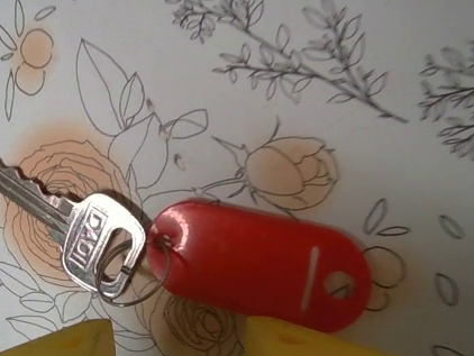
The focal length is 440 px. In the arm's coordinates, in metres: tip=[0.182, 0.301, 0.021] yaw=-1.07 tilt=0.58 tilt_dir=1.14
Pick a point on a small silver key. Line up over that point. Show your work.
Small silver key: at (82, 226)
Spot straight below the gripper: (193, 323)
Offset right in the image ≈ -0.028 m
Offset up in the image ≈ 0.022 m
Image right, in the arm's axes = (cos(yaw), sin(yaw)) = (cos(-1.07), sin(-1.07)) = (0.480, -0.877)
Image up, in the arm's axes = (-sin(yaw), cos(yaw)) = (0.877, 0.480)
Move = offset right × image right + offset up × image up = -0.028 × (0.480, -0.877) + 0.022 × (0.877, 0.480) = (0.006, 0.035) m
Goal = tip + move = (0.182, 0.301) + (0.006, 0.035) = (0.188, 0.336) m
Length of the move = √(0.006² + 0.035²) = 0.036 m
Lined up to begin with (within 0.02 m)? 0.036 ≥ 0.02, so no
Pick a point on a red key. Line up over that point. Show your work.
Red key: at (244, 261)
Spot straight below the gripper: (193, 323)
Offset right in the image ≈ 0.013 m
Offset up in the image ≈ 0.016 m
Image right, in the arm's axes = (cos(yaw), sin(yaw)) = (cos(-1.07), sin(-1.07)) = (0.480, -0.877)
Image up, in the arm's axes = (-sin(yaw), cos(yaw)) = (0.877, 0.480)
Move = offset right × image right + offset up × image up = 0.013 × (0.480, -0.877) + 0.016 × (0.877, 0.480) = (0.020, -0.004) m
Goal = tip + move = (0.182, 0.301) + (0.020, -0.004) = (0.202, 0.297) m
Length of the move = √(0.020² + (-0.004)²) = 0.02040 m
Lined up to begin with (within 0.02 m)? 0.02040 ≥ 0.02, so no
